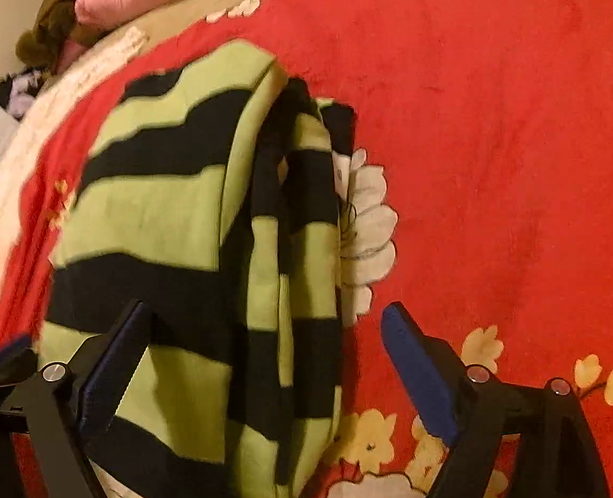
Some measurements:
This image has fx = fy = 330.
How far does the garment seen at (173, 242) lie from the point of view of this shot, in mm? 125 millimeters.
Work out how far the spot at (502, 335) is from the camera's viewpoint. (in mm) 114 millimeters.
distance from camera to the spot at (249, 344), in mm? 118 millimeters.
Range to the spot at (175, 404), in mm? 107 millimeters.
